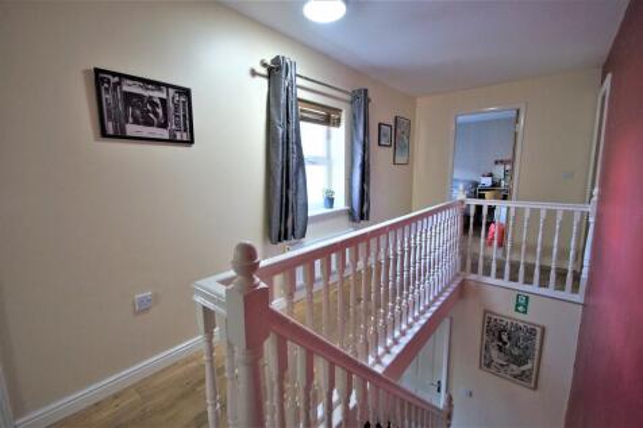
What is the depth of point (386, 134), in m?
3.48
